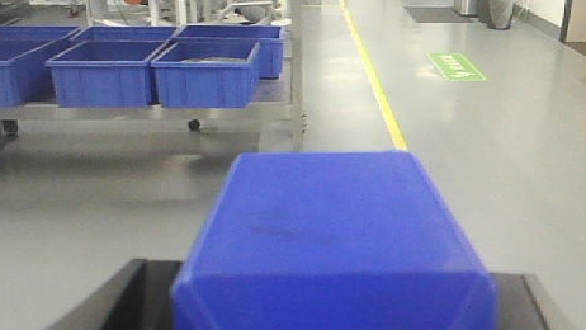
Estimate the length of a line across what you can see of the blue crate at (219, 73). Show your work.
True span: about 36.8 cm
Opposite edges: (155, 73), (258, 73)
Span in the image = 258 - 155 = 103 px
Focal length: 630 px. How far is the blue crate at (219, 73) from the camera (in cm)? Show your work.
Distance from the camera = focal length * true span / span in the image = 630 * 36.8 / 103 = 225.1 cm
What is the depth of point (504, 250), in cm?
210.3
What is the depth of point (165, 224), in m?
2.28
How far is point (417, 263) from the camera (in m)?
0.09
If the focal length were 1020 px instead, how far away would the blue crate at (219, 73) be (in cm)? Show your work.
Distance from the camera = focal length * true span / span in the image = 1020 * 36.8 / 103 = 364.4 cm
